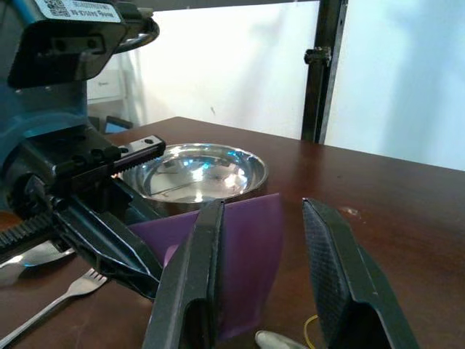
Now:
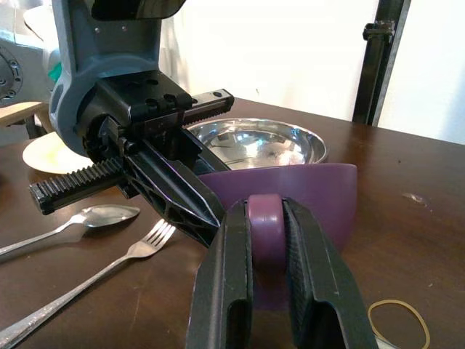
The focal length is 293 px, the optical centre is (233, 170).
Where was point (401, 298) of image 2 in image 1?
hidden
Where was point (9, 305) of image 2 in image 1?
out of view
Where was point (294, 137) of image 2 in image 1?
[237, 160]
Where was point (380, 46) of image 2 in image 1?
[320, 69]
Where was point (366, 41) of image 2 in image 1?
[308, 65]
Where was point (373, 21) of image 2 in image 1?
[312, 46]
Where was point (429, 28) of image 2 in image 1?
[360, 54]
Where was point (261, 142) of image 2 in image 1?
[206, 166]
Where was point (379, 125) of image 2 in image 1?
[325, 141]
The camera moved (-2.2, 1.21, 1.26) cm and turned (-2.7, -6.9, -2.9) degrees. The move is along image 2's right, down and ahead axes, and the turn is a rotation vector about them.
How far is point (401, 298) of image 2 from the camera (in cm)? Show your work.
In image 1: hidden, so can't triangulate
Depth by eye: about 21.2 cm
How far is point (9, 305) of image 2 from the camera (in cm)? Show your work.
In image 1: out of view, so can't triangulate
Depth by eye: about 20.8 cm
